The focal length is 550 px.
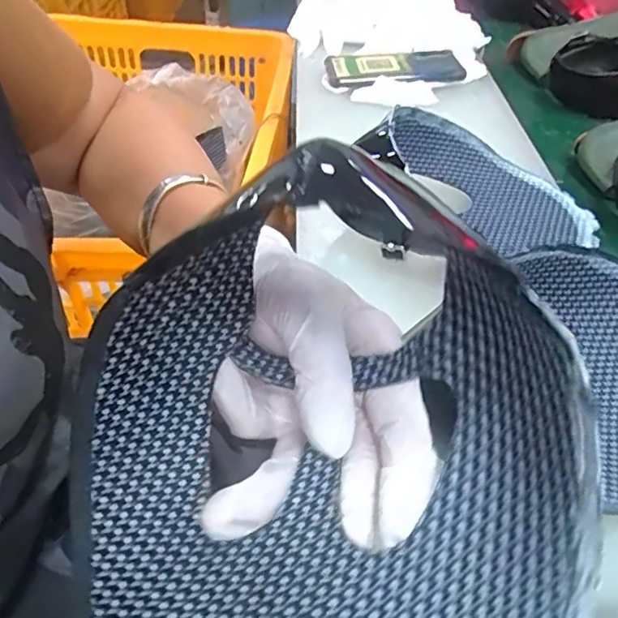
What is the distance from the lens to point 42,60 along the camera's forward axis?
0.298 metres

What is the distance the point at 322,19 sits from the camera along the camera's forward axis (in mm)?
795

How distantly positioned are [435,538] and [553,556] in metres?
0.035

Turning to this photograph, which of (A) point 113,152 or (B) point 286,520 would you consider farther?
(A) point 113,152

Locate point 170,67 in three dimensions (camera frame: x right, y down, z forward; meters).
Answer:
(-0.184, -0.321, 0.731)

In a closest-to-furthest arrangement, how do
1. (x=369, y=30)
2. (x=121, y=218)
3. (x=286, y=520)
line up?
(x=286, y=520) → (x=121, y=218) → (x=369, y=30)

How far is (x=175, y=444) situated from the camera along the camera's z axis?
8.14 inches

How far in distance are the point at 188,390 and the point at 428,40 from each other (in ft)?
2.337

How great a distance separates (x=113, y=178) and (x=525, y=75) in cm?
72.3

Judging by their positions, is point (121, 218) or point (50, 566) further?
point (121, 218)

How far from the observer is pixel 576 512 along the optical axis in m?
0.147

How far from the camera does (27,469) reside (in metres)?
0.265

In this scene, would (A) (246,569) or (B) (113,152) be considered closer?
(A) (246,569)

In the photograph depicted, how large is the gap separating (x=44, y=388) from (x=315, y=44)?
0.653m

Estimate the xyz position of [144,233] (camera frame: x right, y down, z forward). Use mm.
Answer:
(-91, -42, 306)

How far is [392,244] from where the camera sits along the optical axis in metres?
0.404

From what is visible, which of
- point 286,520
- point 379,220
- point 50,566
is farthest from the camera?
point 379,220

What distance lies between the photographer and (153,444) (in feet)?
0.670

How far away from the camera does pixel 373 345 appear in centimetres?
21.7

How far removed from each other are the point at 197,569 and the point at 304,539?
0.129 ft

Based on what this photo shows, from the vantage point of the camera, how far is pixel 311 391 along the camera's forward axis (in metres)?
0.199

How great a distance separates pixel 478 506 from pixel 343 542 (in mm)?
46

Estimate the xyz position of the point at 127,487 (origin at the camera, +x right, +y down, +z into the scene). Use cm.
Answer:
(-6.7, 6.6, 20.3)
